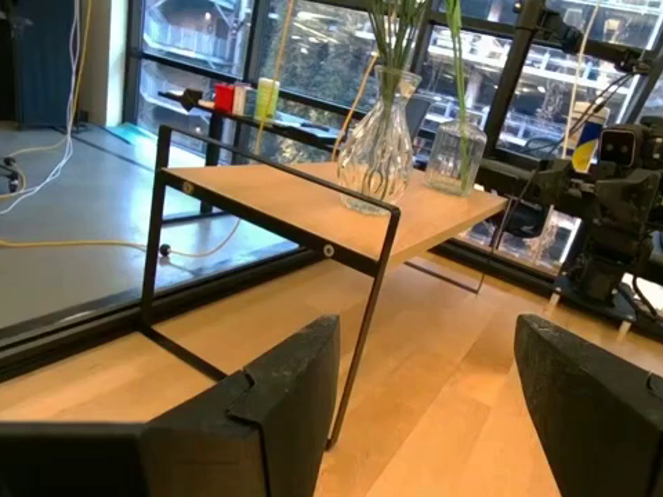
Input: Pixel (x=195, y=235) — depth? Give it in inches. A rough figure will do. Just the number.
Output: 123
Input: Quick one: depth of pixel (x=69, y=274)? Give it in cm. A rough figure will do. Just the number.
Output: 235
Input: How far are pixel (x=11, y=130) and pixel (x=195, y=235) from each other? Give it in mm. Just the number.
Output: 2606
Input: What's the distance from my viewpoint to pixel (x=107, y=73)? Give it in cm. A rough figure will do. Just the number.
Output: 503
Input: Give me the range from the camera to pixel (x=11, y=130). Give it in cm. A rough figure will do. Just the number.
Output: 442
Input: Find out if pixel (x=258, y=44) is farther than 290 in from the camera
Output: no
